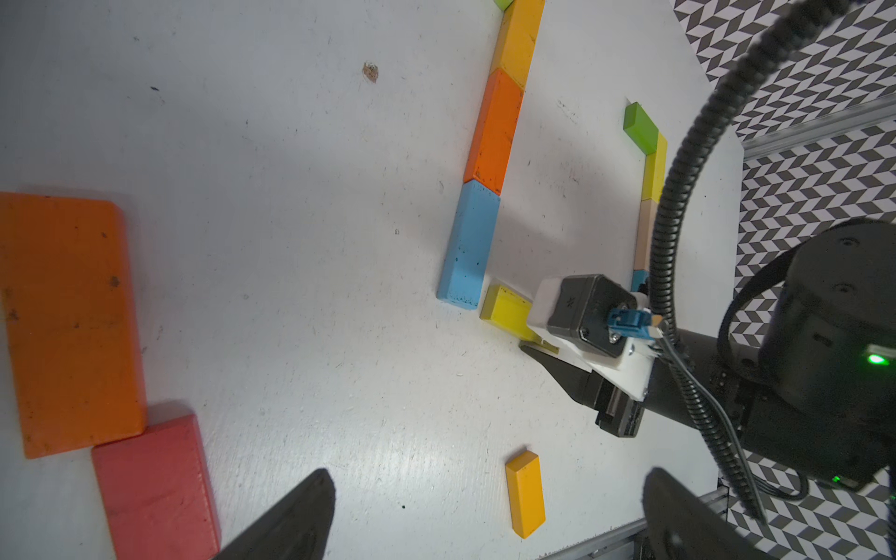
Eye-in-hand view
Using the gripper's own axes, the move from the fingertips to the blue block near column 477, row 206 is 5 millimetres to the right, 38 millimetres up and 177 millimetres forward.
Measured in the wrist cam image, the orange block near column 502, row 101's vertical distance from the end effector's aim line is 105 millimetres up.
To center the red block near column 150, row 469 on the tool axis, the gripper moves 139 millimetres to the left and 35 millimetres down.
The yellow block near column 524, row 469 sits 208 millimetres from the gripper's fingertips.
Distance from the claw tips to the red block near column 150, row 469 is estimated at 146 millimetres.
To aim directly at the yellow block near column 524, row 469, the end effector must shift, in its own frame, down.
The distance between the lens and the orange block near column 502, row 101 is 250 millimetres.
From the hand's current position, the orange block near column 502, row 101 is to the right.
